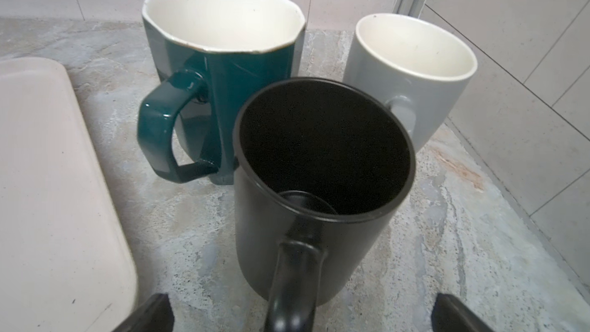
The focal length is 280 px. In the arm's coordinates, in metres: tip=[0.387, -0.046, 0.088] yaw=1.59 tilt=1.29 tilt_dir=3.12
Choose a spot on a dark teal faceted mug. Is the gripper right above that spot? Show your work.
Dark teal faceted mug: pixel (252, 88)
Where the gripper would land: (295, 311)
Offset right in the image ≈ -0.024 m
Offset up in the image ≈ 0.086 m
Image right, in the arm's axes = (cos(yaw), sin(yaw)) = (cos(1.59), sin(1.59)) = (-0.019, 1.000)
Image up, in the arm's axes = (-sin(yaw), cos(yaw)) = (-1.000, -0.019)
Move = offset right × image right + offset up × image up = -0.024 × (-0.019, 1.000) + 0.086 × (-1.000, -0.019) = (-0.086, -0.026) m
New position = tip + move = (0.387, -0.046) + (-0.086, -0.026) = (0.301, -0.072) m
Distance to move = √((-0.086)² + (-0.026)²) = 0.090 m
Lined up (within 0.02 m)? 0.090 ≥ 0.02, so no
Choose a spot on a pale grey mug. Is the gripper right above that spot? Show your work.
Pale grey mug: pixel (401, 88)
Where the gripper would land: (295, 311)
Offset right in the image ≈ 0.061 m
Offset up in the image ≈ 0.108 m
Image right, in the arm's axes = (cos(yaw), sin(yaw)) = (cos(1.59), sin(1.59)) = (-0.019, 1.000)
Image up, in the arm's axes = (-sin(yaw), cos(yaw)) = (-1.000, -0.019)
Move = offset right × image right + offset up × image up = 0.061 × (-0.019, 1.000) + 0.108 × (-1.000, -0.019) = (-0.109, 0.059) m
New position = tip + move = (0.387, -0.046) + (-0.109, 0.059) = (0.278, 0.013) m
Distance to move = √((-0.109)² + 0.059²) = 0.124 m
Lined up (within 0.02 m)? 0.124 ≥ 0.02, so no
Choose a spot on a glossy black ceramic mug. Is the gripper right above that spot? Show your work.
Glossy black ceramic mug: pixel (320, 184)
Where the gripper would land: (295, 311)
Offset right in the image ≈ 0.025 m
Offset up in the image ≈ 0.096 m
Image right, in the arm's axes = (cos(yaw), sin(yaw)) = (cos(1.59), sin(1.59)) = (-0.019, 1.000)
Image up, in the arm's axes = (-sin(yaw), cos(yaw)) = (-1.000, -0.019)
Move = offset right × image right + offset up × image up = 0.025 × (-0.019, 1.000) + 0.096 × (-1.000, -0.019) = (-0.096, 0.023) m
New position = tip + move = (0.387, -0.046) + (-0.096, 0.023) = (0.291, -0.023) m
Distance to move = √((-0.096)² + 0.023²) = 0.099 m
Lined up (within 0.02 m)? 0.099 ≥ 0.02, so no
